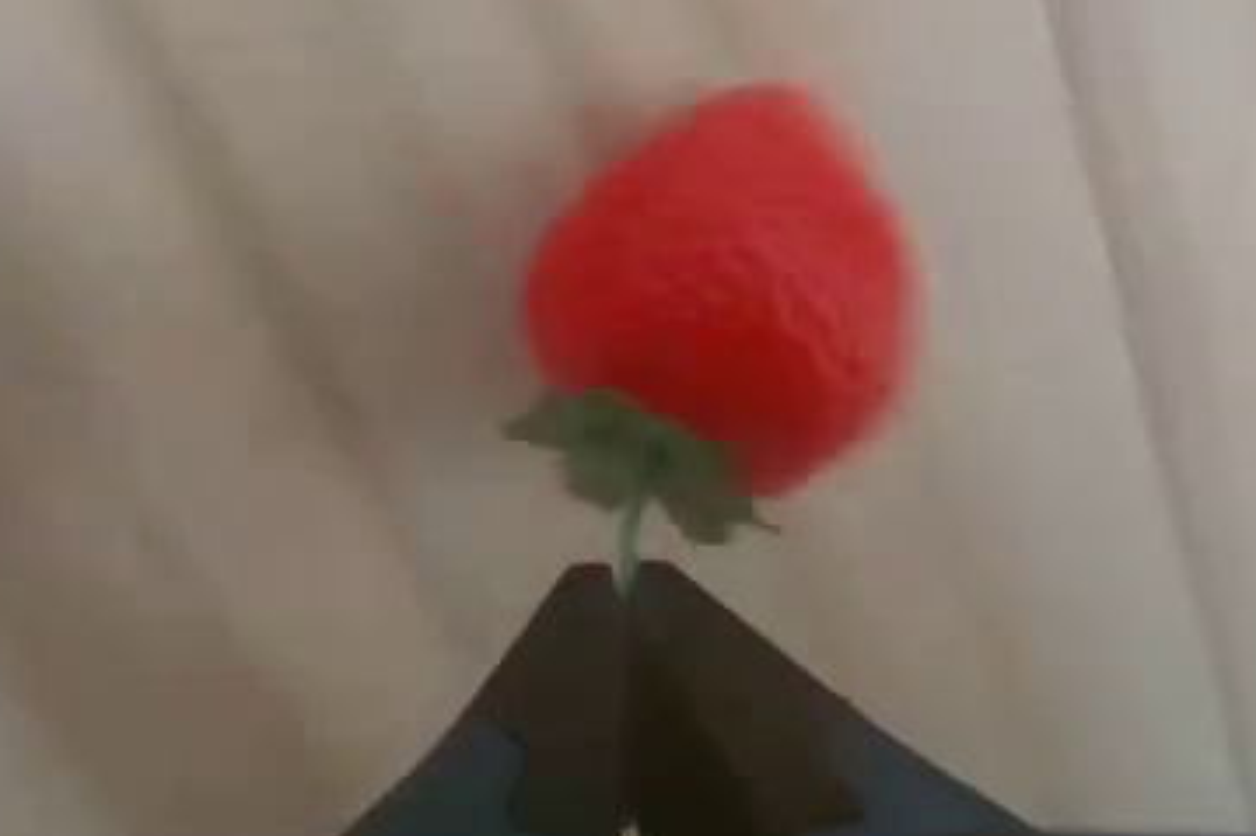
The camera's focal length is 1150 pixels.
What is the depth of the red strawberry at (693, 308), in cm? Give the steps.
True size ≈ 3.9 cm
Edges: (596, 179), (814, 470)
Size in the image = sqrt((814 - 596)^2 + (470 - 179)^2) = 364 px
Distance = focal length * true size / size in the image = 1150 * 3.9 / 364 = 12.3 cm
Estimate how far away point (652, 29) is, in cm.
12.6
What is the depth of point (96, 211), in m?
0.119
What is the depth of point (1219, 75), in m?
0.143
